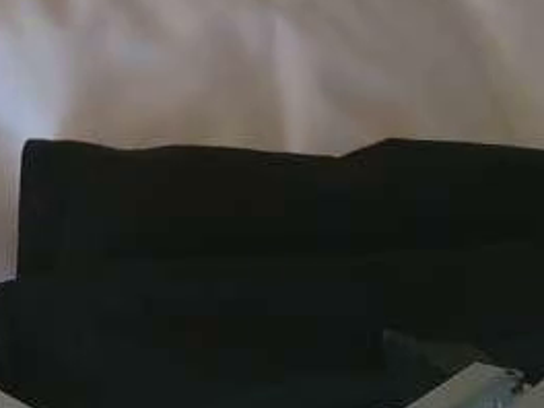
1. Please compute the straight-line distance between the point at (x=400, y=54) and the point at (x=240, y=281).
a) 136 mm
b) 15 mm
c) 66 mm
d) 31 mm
a
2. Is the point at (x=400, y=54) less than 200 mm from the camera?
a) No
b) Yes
a
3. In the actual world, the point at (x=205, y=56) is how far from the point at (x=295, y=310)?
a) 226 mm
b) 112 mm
b
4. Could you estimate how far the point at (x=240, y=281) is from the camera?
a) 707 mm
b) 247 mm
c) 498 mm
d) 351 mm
b
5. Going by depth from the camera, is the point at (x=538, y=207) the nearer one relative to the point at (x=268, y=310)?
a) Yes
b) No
b
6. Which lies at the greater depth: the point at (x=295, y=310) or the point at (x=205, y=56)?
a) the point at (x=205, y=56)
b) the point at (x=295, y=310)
a
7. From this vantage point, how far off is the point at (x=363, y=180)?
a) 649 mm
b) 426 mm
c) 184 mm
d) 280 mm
d
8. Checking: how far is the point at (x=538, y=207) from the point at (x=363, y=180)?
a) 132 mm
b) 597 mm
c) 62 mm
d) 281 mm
c
